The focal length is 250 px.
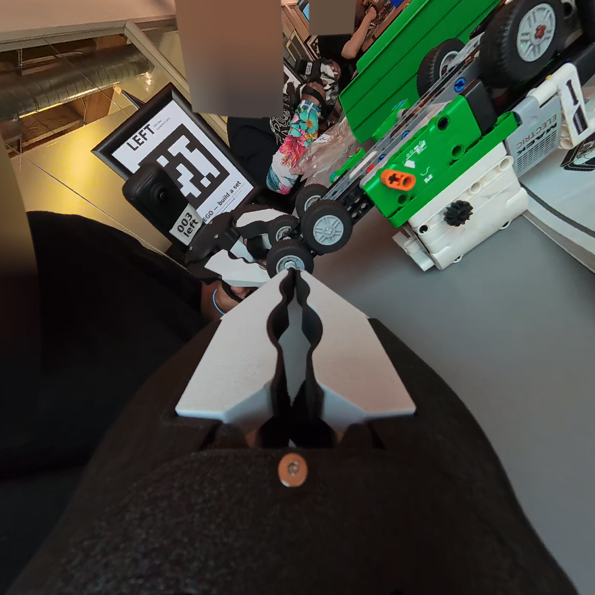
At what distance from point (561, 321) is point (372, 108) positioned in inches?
15.27

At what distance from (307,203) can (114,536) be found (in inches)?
7.54

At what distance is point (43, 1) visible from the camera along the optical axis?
6.180 ft

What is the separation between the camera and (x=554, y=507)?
3.31 inches

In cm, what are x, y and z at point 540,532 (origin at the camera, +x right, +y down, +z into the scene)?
(8.1, 7.8, 8.3)

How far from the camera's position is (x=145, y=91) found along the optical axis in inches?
138.14

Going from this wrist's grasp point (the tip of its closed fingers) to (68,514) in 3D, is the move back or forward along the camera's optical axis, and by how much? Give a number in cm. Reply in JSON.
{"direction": "back", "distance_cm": 10.5}

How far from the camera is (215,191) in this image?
658 mm

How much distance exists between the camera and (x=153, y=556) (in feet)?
0.130

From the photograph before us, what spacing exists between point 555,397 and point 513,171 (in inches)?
4.54

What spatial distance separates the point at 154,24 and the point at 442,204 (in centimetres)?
413.9

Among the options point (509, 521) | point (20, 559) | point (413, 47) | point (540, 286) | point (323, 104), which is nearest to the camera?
point (509, 521)

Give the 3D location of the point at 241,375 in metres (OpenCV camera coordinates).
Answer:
(-0.016, 0.023, 0.074)

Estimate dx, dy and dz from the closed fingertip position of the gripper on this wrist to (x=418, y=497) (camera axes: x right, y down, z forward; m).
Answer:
(0.023, 0.052, -0.106)

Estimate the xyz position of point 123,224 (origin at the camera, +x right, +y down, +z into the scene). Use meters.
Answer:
(-1.278, -0.535, 1.831)

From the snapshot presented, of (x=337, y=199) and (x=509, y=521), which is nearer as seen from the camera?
(x=509, y=521)

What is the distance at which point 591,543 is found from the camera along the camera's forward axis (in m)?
0.075

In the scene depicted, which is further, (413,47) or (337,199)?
(413,47)

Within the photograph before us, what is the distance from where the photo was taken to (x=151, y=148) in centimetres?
58.2

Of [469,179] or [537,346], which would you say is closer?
[537,346]

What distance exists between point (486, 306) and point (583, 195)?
0.075 metres

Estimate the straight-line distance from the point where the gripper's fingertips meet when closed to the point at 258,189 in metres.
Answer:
0.636

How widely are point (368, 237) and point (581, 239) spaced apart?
0.173 metres

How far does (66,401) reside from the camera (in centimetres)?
24.7

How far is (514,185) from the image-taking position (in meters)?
0.139

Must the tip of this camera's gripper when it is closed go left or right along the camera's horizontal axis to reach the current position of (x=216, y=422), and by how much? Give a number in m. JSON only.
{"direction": "left", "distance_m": 0.019}

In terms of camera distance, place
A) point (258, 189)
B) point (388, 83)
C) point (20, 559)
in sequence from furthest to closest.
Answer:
point (258, 189), point (388, 83), point (20, 559)
